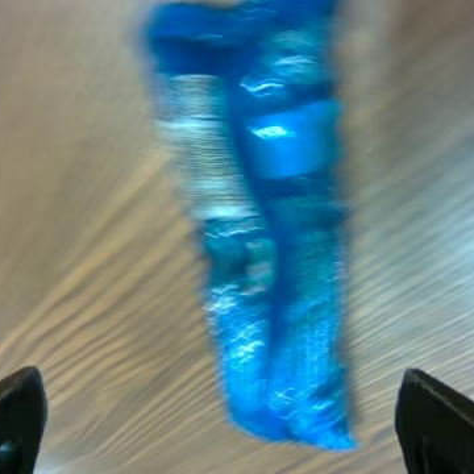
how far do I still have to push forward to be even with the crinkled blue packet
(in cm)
7.3 cm
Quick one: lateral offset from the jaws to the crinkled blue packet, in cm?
right 0.9 cm
